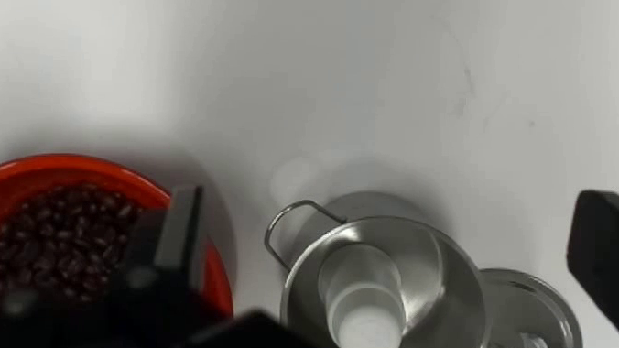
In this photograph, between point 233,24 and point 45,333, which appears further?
point 233,24

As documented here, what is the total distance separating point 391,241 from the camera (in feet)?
1.249

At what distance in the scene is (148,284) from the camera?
11.2cm

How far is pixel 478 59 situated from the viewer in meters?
0.363

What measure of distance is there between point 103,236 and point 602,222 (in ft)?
0.888

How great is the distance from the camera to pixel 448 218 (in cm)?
38.2

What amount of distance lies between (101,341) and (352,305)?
272mm

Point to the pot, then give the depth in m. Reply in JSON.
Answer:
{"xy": [450, 309], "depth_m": 0.381}

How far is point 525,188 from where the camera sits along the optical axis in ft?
1.245

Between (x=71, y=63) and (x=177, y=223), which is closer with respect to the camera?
(x=177, y=223)

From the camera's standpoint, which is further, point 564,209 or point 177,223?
point 564,209

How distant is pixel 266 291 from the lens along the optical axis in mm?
388

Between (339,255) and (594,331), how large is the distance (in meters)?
0.152

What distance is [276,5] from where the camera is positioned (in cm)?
35.3

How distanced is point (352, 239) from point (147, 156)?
12.3cm

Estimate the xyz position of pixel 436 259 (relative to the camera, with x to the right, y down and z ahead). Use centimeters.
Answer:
(7.0, 4.7, 38.3)

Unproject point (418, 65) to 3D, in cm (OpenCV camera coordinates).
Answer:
(5.8, -5.8, 36.2)

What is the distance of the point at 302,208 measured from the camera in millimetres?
379
